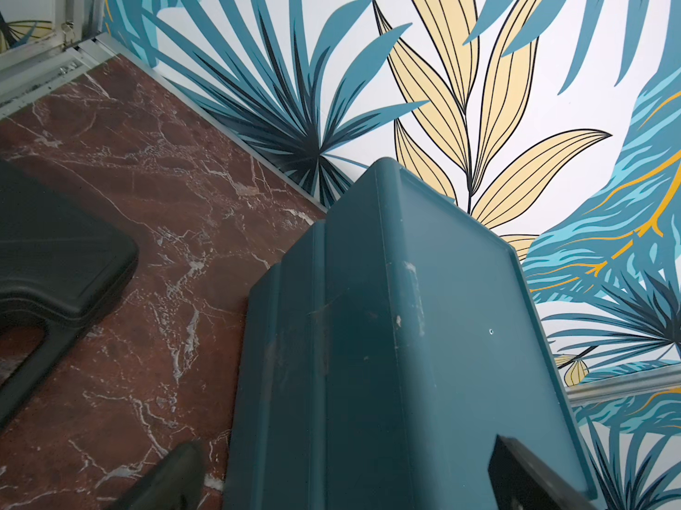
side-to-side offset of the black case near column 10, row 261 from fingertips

8.1 inches to the left

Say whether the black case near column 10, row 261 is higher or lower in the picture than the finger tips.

higher

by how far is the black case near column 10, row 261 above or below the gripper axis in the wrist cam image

0.4 inches up

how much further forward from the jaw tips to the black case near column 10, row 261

4.4 inches

